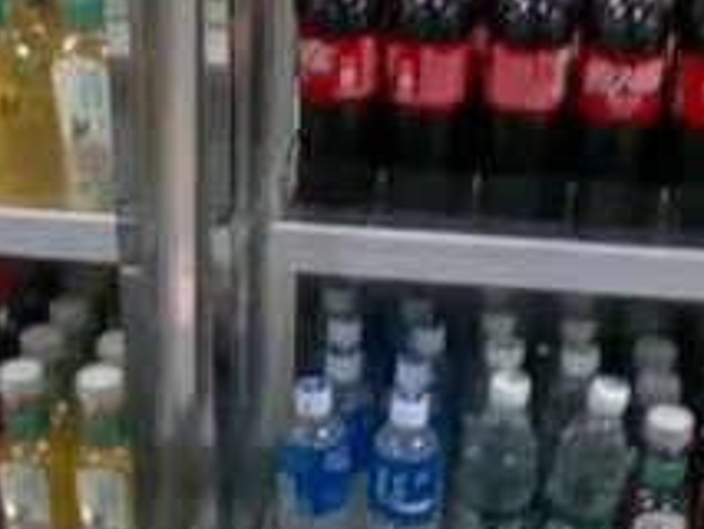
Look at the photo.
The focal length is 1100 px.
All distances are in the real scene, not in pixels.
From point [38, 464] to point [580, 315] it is 51.4 centimetres.
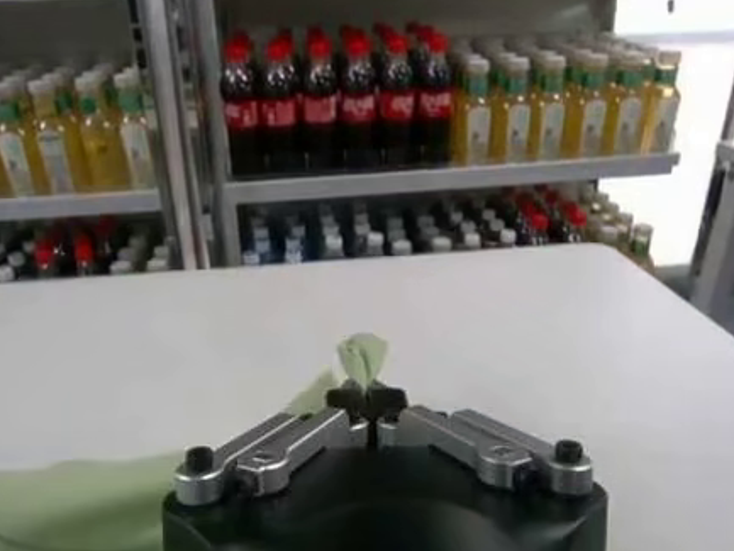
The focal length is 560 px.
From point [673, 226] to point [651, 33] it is 62.5 centimetres.
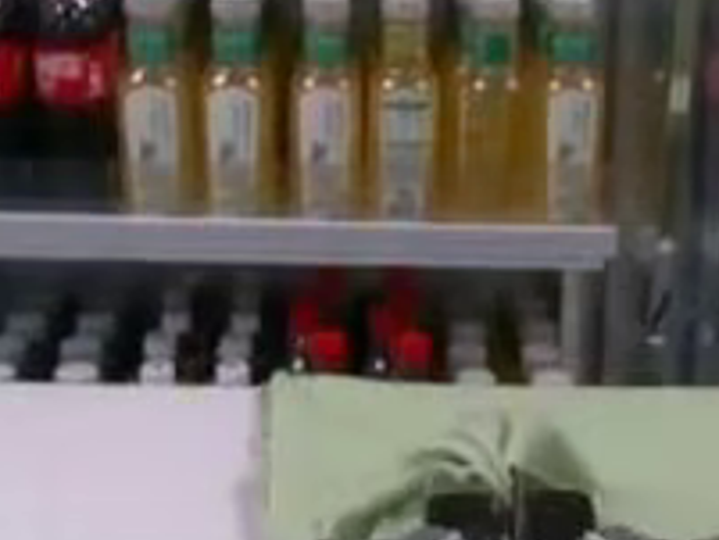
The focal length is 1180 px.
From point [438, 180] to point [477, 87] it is 9.1 centimetres.
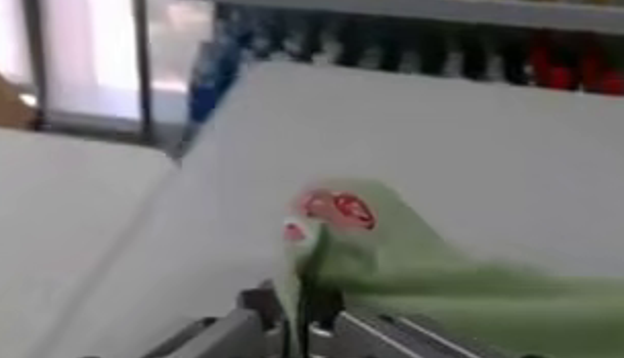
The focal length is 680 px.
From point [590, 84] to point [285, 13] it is 58.2 centimetres.
